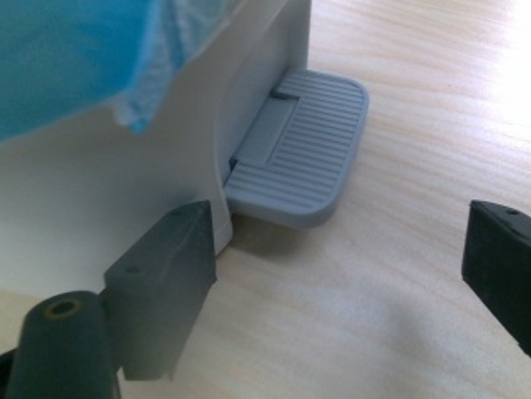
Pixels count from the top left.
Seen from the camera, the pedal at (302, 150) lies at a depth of 13.1 centimeters.
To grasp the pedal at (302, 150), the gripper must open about 4.0 centimeters.
